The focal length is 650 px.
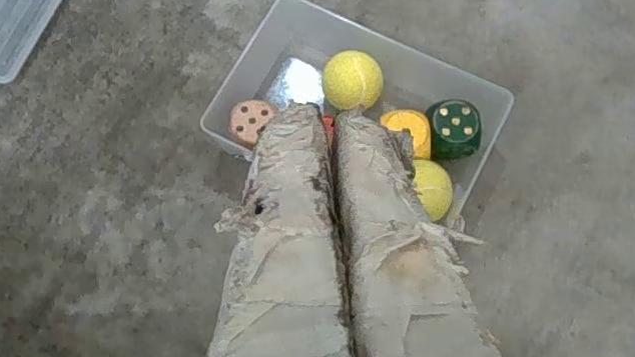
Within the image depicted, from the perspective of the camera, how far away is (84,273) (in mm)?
666

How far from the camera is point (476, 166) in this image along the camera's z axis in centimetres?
66.4

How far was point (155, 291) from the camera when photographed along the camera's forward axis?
0.66 m

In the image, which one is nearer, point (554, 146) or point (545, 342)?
point (545, 342)

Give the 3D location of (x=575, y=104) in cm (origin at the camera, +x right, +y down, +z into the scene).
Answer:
(28.0, -8.1, 72.3)

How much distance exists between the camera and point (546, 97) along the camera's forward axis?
0.72 metres

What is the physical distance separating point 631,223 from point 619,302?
0.274 feet

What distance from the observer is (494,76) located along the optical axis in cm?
73.2

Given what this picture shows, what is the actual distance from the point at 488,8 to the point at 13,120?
0.56 m

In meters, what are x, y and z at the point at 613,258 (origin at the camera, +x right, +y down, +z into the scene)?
(0.297, 0.081, 0.673)

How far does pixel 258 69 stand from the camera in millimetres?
737

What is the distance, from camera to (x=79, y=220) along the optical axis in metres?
0.68

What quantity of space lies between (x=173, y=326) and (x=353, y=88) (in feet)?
1.00

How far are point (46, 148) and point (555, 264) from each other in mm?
561

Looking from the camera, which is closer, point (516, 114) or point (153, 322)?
point (153, 322)

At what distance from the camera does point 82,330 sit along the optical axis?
25.55 inches
